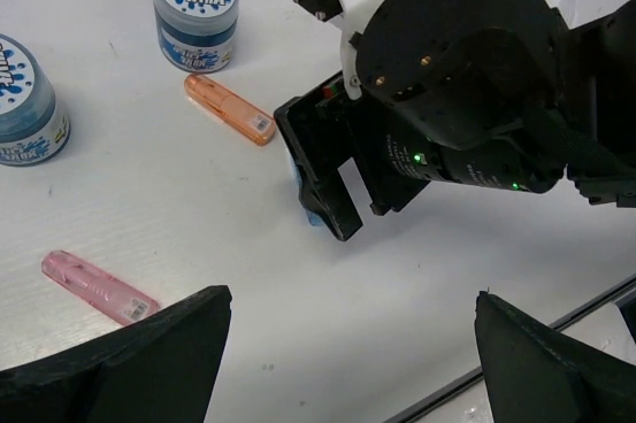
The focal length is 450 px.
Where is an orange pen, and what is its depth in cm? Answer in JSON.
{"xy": [213, 95], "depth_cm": 38.4}
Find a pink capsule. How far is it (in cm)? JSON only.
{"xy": [104, 291], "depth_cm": 32.4}
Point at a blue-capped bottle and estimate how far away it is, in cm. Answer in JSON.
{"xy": [196, 0], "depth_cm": 33.7}
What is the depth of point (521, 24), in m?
0.161
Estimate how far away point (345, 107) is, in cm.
26.8
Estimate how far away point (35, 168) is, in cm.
33.6
